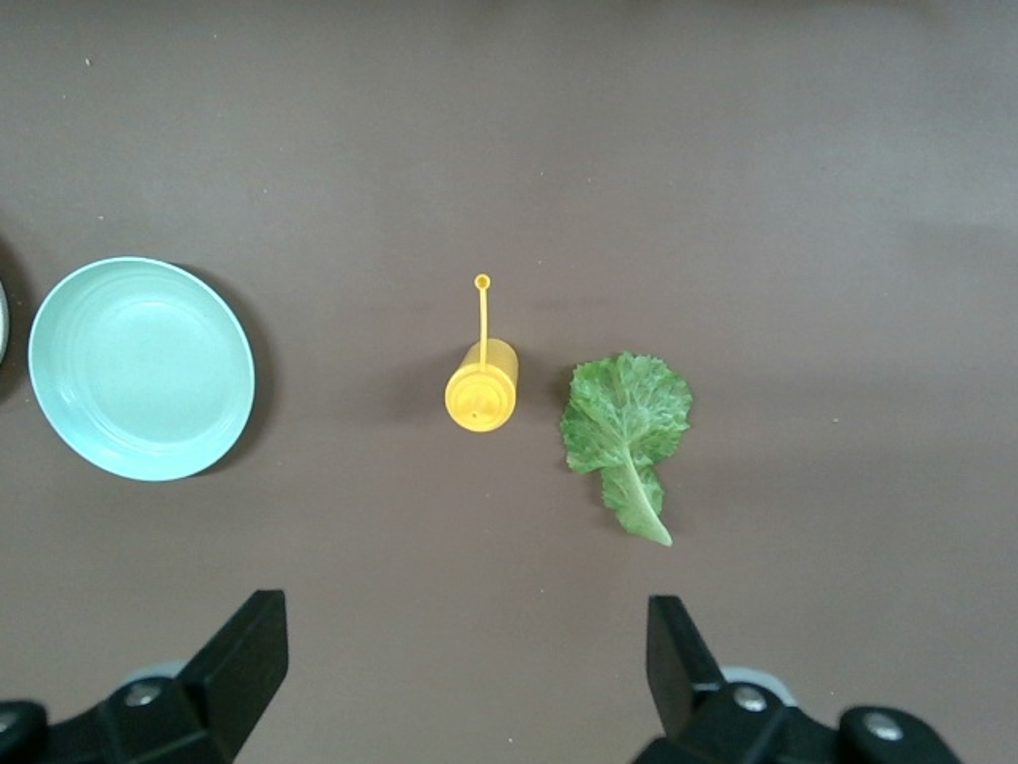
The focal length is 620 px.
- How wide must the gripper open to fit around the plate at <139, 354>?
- ~19.9 cm
